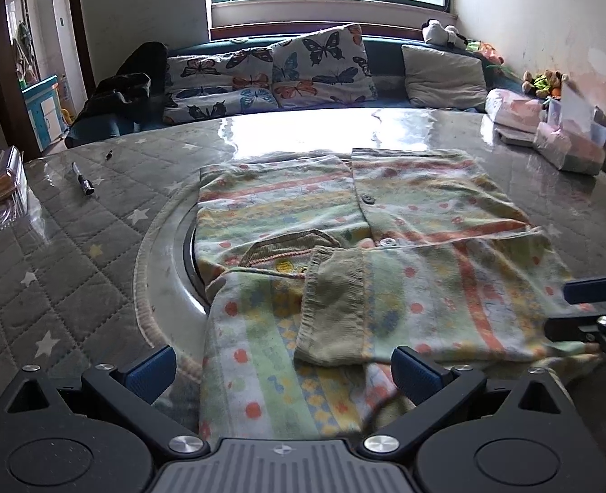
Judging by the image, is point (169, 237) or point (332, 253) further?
point (169, 237)

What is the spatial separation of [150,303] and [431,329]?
0.19 metres

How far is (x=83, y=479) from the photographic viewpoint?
39mm

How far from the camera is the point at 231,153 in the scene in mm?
407

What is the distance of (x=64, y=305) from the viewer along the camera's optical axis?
212mm

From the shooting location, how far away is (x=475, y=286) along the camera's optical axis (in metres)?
0.21

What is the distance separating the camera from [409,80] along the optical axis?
1818 mm

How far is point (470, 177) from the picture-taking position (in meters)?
0.35

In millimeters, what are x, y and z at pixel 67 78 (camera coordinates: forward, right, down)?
(2872, -2721, -2049)

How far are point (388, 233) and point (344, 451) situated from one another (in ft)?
0.75

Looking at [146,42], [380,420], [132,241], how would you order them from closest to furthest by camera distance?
[380,420] < [132,241] < [146,42]

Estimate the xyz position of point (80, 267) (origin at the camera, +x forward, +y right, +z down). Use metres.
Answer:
(0.247, -0.195, 0.015)

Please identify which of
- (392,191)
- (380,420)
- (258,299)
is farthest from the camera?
(392,191)

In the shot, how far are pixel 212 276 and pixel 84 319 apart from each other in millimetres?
103

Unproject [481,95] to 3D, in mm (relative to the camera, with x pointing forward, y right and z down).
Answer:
(1715, 1109, -946)

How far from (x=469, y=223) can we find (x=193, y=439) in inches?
11.56

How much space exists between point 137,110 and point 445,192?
1376mm

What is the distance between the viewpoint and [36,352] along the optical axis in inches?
6.95

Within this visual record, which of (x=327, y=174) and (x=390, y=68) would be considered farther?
(x=390, y=68)

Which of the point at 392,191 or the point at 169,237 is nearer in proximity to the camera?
the point at 169,237

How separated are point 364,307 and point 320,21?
2.63 meters

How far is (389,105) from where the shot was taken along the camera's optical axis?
169.5cm

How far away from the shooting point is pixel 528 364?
158mm
